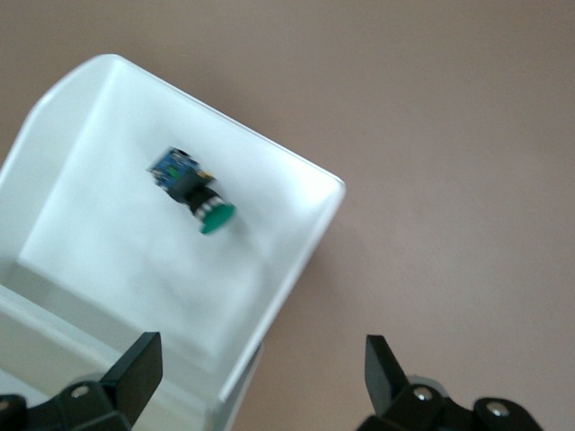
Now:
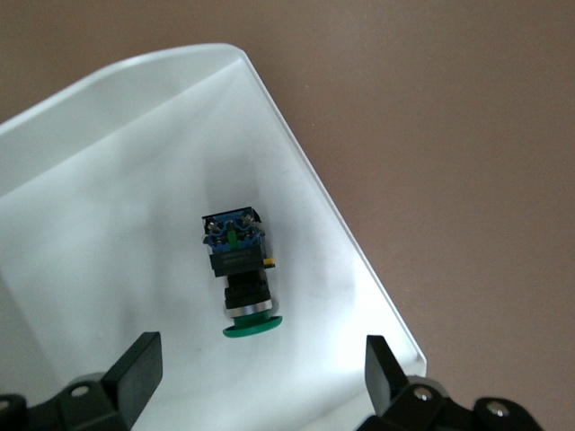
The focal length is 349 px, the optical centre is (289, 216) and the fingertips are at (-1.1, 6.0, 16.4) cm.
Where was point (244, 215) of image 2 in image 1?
[173, 155]
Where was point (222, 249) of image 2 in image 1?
[171, 183]
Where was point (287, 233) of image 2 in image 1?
[212, 153]
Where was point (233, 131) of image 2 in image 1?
[141, 110]
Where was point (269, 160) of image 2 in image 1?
[175, 114]
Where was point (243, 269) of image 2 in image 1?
[190, 187]
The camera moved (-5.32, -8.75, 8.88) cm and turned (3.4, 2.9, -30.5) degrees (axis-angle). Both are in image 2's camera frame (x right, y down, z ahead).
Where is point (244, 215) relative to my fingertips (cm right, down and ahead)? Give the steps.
Match in image 1: (173, 155)
Lens distortion: small
Without the rotation = (173, 155) rotated by (-3.4, -2.9, 30.5) degrees = (198, 120)
Shift in y = 120 - 215 = -95 px
Pixels from centre = 120 - 216 = -96 px
Depth = (focal length · move down - pixels from centre · move ahead) / shift = (349 · (-8.75) - (-96) · 8.88) / (-95) = (-3053.75 - (-852.48)) / (-95) = -2201.27 / (-95) = 23.2 cm
Right of the camera = (x - centre x) · depth / focal length = (244 - 289) · 23.2 / 349 = -3.0 cm
Down from the camera = (y - centre y) · depth / focal length = (215 - 216) · 23.2 / 349 = -0.1 cm
From the fingertips = (right, down, depth) - fingertips = (-3.0, -0.1, 23.2) - (-1.1, 6.0, 16.4) = (-1.9, -6.1, 6.8) cm
Would closing now pinch that exact spot? no
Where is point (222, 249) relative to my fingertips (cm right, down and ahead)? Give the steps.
Match in image 1: (171, 183)
Lens distortion: small
Without the rotation = (171, 183) rotated by (-3.4, -2.9, 30.5) degrees = (181, 142)
Shift in y = 142 - 249 = -107 px
Pixels from centre = 142 - 216 = -74 px
Depth = (focal length · move down - pixels from centre · move ahead) / shift = (349 · (-8.75) - (-74) · 8.88) / (-107) = (-3053.75 - (-657.12)) / (-107) = -2396.63 / (-107) = 22.4 cm
Right of the camera = (x - centre x) · depth / focal length = (222 - 289) · 22.4 / 349 = -4.3 cm
Down from the camera = (y - centre y) · depth / focal length = (249 - 216) · 22.4 / 349 = 2.1 cm
From the fingertips = (right, down, depth) - fingertips = (-4.3, 2.1, 22.4) - (-1.1, 6.0, 16.4) = (-3.2, -3.9, 6.0) cm
Would closing now pinch that exact spot? no
